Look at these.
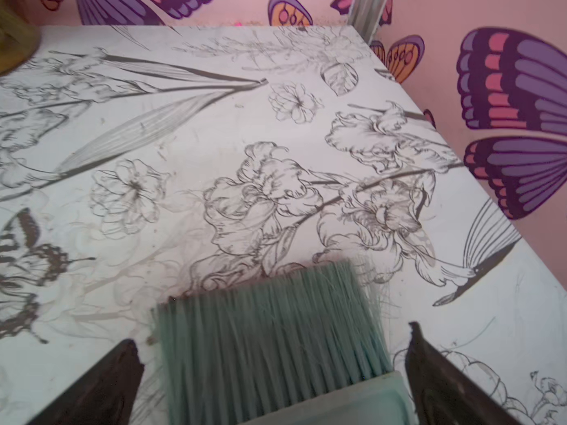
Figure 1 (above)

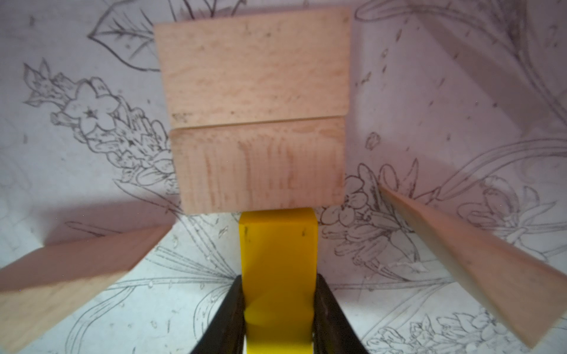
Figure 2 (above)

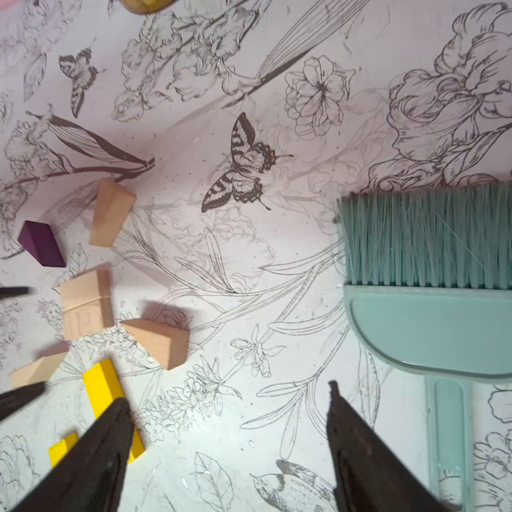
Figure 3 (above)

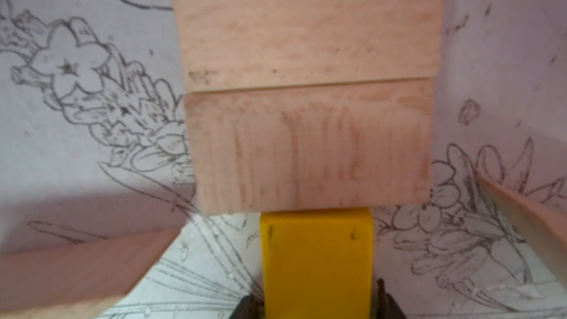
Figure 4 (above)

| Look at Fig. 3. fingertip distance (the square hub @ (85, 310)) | 25.9 centimeters |
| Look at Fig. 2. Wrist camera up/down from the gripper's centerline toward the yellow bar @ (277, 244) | Up |
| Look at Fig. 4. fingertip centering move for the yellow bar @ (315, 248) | Left 0.1 centimeters, up 3.2 centimeters |
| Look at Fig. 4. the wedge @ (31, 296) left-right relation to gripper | Left |
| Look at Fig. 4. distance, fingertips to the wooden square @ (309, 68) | 7.4 centimeters |
